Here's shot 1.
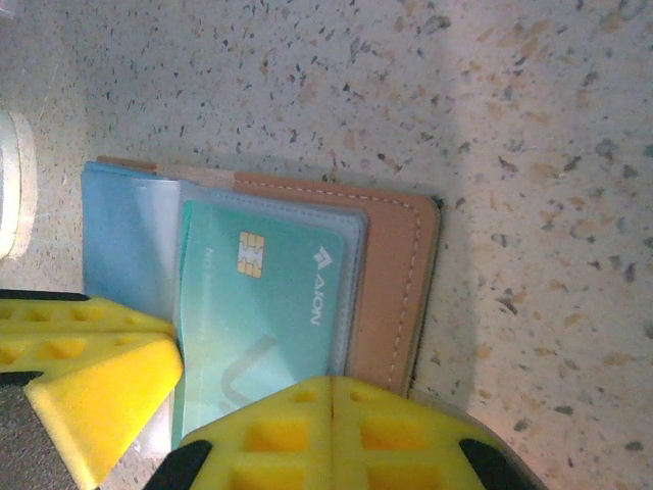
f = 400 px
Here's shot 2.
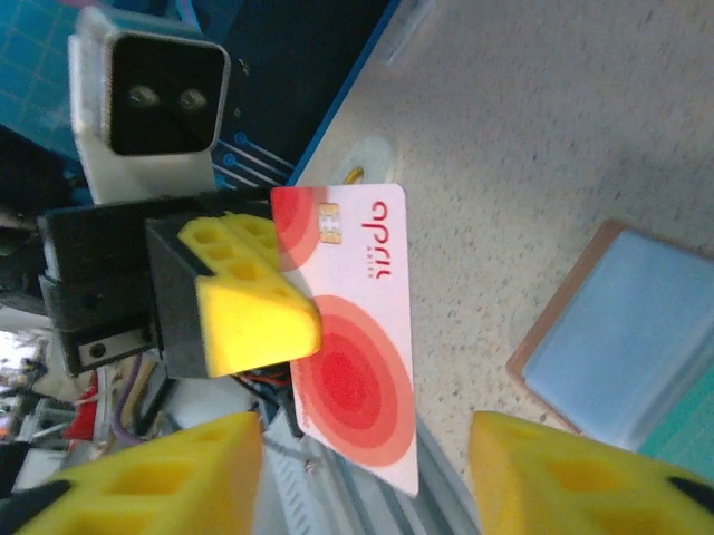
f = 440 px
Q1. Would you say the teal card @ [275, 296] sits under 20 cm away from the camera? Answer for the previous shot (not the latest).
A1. Yep

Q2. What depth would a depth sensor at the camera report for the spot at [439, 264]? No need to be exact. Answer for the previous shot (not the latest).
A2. The camera is 8 cm from the spot at [439, 264].

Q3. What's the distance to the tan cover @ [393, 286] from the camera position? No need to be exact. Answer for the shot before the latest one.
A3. 8 cm from the camera.

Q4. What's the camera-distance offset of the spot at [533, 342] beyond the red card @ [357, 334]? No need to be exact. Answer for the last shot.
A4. by 13 cm

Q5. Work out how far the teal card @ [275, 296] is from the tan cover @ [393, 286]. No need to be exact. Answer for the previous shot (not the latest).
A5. My estimate is 3 cm.

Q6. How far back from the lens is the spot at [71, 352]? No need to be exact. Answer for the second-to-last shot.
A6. Estimated at 11 cm.

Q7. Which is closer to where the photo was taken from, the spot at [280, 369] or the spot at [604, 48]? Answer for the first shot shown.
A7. That would be the spot at [604, 48].

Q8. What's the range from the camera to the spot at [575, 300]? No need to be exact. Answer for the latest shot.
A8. Estimated at 24 cm.

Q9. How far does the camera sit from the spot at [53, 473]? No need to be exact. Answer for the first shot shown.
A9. 9 cm or so.

